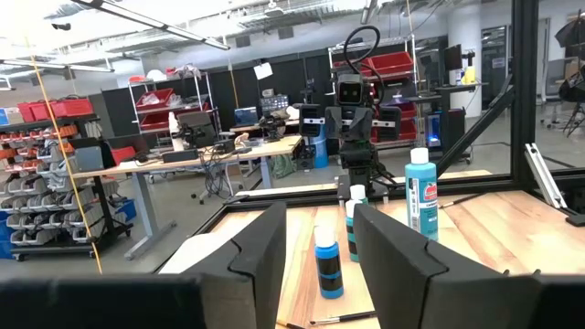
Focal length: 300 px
Operator: How far is the point at [543, 249] located from the point at [158, 135] in m?
Robot: 5.26 metres
Operator: How far is the point at [396, 30] located from the point at [80, 263] in m?
Robot: 5.09 metres
Operator: How far is the point at [251, 18] located from the point at [26, 64] in m?
Robot: 3.40 metres
Operator: Tell which is farther away: the point at [80, 263] or the point at [251, 18].
Robot: the point at [251, 18]
Operator: Is the point at [37, 231] nearer to the point the photo was taken from than the point at [158, 135]? Return a boolean.
Robot: true
Operator: Could you estimate how far the point at [26, 64] is from the camera in m?
Robot: 4.33 metres
